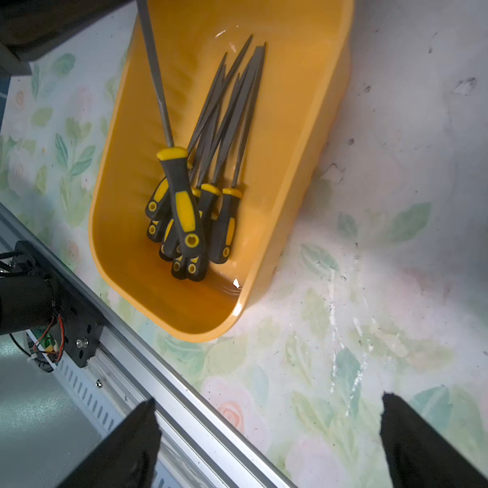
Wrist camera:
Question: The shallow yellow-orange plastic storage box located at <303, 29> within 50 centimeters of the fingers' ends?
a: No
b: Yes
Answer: b

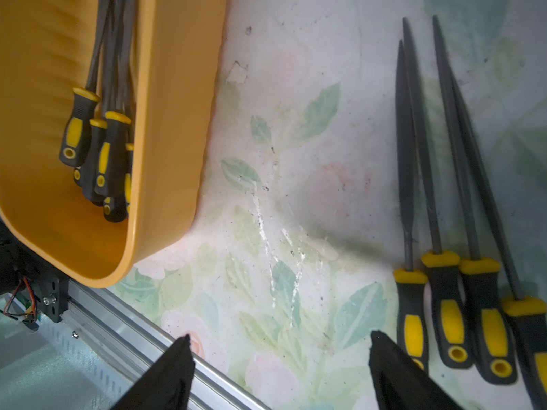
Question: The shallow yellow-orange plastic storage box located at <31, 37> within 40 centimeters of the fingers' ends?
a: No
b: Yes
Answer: b

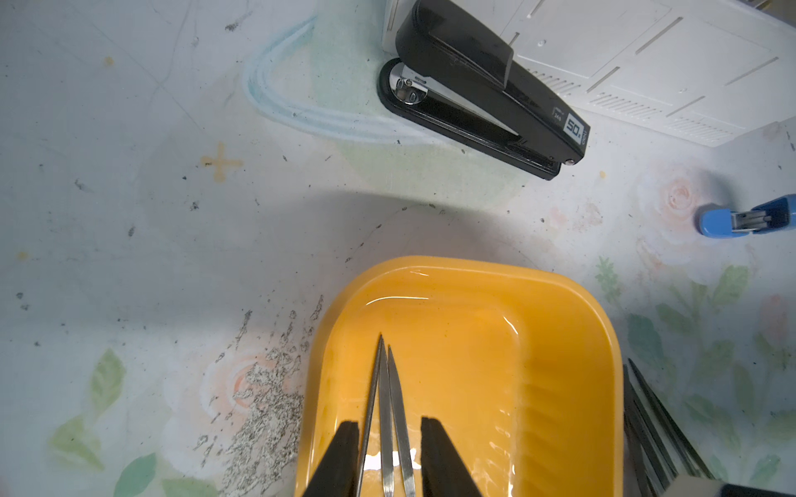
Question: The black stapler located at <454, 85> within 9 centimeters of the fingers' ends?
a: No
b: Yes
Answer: a

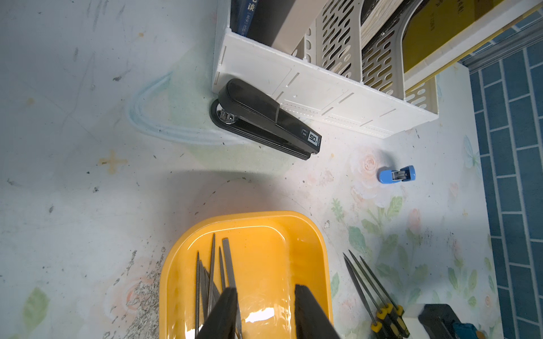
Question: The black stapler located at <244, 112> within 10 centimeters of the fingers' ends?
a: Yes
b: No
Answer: b

